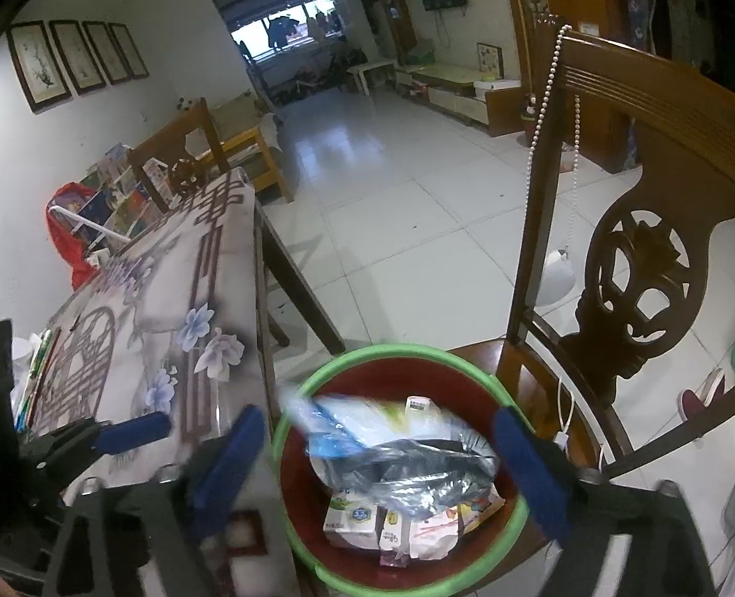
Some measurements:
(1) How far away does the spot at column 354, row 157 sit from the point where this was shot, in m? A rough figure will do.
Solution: 2.28 metres.
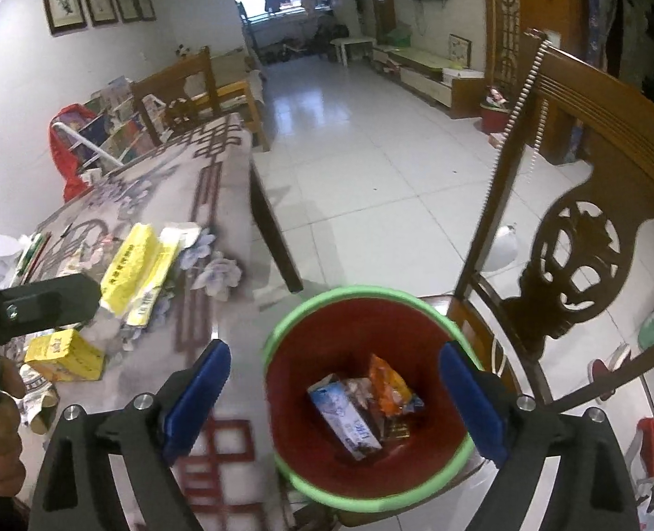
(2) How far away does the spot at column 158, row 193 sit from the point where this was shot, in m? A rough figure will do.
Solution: 0.45 metres.
